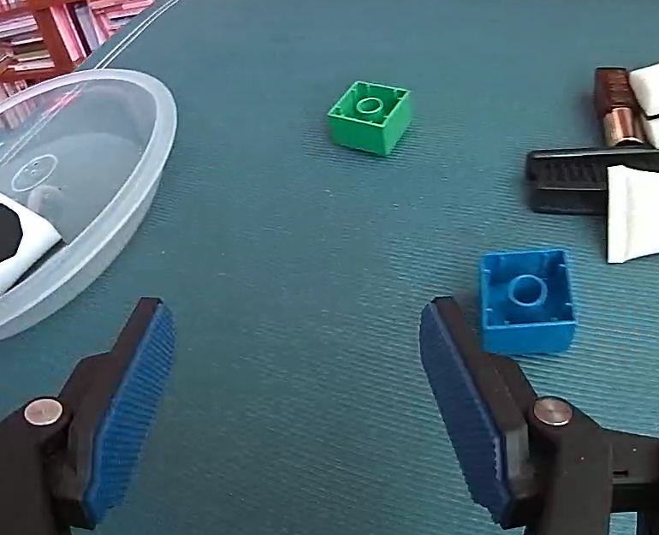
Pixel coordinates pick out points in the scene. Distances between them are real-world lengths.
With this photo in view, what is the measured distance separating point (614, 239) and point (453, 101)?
128 millimetres

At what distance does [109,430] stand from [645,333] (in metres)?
0.174

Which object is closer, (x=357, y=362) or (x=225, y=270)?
(x=357, y=362)

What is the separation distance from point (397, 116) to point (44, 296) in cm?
17.9

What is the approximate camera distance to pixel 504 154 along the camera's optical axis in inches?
9.42

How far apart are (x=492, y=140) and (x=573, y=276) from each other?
0.293 ft

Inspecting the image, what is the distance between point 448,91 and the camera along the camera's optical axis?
11.00 inches

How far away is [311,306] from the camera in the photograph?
0.684 feet

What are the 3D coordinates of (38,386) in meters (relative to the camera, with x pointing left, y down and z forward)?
(0.125, 0.057, 0.202)

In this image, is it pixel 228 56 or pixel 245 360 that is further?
pixel 228 56

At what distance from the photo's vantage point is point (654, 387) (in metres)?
0.154

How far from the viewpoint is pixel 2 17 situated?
1428 millimetres

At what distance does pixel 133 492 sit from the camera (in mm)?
168

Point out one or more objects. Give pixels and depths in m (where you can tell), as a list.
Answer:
- green brick [371, 117]: 0.248 m
- bowl [131, 150]
- blue brick [526, 301]: 0.174 m
- black comb [602, 173]: 0.200 m
- brown battery [616, 107]: 0.218 m

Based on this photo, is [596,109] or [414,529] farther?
[596,109]

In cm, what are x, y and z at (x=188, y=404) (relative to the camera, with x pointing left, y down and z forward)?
(5.2, 5.3, 18.9)

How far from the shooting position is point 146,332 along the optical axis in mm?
104

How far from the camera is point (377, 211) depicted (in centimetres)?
23.3
